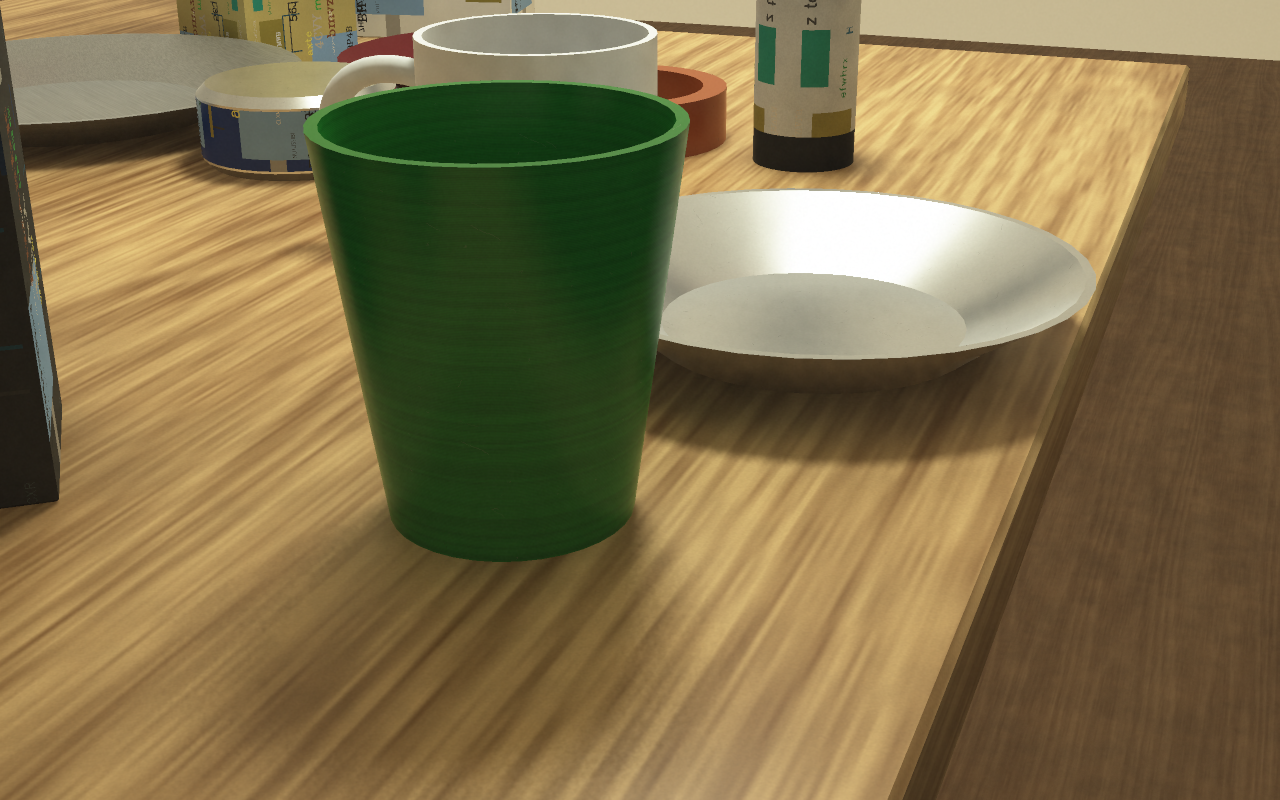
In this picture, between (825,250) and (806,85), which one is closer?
(825,250)

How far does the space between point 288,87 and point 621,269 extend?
1.245ft

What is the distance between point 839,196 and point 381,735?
1.039 ft

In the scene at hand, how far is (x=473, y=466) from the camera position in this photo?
1.154ft

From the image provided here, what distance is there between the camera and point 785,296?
1.708 ft

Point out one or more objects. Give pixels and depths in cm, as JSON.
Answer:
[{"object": "cup", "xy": [503, 299], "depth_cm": 33.1}]

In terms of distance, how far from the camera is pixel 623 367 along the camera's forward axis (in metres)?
0.354

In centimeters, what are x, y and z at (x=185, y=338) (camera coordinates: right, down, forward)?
(-14.1, -1.9, 49.8)

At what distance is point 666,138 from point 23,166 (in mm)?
182

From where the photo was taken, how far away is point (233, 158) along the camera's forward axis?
2.192 ft

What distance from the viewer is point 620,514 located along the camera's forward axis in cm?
37.7

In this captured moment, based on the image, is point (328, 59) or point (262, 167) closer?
point (262, 167)

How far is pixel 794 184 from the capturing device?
2.174 feet

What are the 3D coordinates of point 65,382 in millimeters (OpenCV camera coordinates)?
(-166, -5, 465)

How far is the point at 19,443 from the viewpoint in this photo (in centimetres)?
38.5

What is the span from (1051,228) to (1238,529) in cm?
150.0

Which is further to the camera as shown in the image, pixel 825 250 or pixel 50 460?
pixel 825 250

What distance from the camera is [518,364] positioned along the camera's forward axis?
1.112 ft
